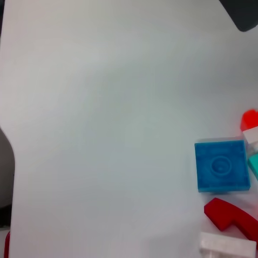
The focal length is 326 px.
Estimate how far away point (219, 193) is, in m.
0.215
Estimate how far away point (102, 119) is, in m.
0.259
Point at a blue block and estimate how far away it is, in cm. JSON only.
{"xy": [222, 165], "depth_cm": 21.2}
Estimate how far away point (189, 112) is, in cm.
24.6
